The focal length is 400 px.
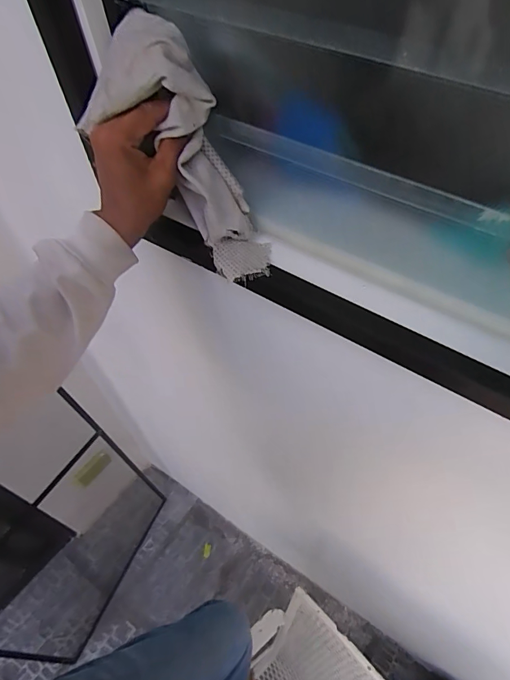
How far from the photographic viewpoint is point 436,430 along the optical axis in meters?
0.95

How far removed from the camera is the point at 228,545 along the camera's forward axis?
1559 millimetres

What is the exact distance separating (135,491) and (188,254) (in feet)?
4.92

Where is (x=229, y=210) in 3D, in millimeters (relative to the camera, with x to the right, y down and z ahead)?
(-21, -130, 429)

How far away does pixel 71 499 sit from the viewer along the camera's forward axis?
1487mm

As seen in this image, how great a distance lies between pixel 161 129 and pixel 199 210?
0.259 ft

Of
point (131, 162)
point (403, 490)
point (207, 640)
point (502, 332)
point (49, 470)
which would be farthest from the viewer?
point (49, 470)

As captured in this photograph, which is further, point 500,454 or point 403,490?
point 403,490

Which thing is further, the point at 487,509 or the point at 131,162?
the point at 487,509

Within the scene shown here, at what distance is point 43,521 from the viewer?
1453mm

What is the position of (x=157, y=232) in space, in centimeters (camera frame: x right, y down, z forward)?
(-10.7, -12.2, 49.5)

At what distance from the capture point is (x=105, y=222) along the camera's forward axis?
43.1 centimetres

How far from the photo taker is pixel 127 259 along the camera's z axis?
448mm

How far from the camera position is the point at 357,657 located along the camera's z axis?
75.2 cm

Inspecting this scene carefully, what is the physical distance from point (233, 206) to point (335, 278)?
0.429 ft

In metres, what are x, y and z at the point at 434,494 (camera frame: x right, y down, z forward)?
(0.499, 0.430, 1.001)

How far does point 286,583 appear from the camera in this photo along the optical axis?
142.4 cm

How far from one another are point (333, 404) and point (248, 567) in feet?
2.95

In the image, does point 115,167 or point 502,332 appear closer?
point 502,332

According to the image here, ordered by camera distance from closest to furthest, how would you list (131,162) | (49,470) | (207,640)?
(131,162) → (207,640) → (49,470)

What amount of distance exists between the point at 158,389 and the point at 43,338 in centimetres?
75.0

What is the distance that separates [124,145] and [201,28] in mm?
143

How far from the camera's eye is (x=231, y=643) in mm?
581
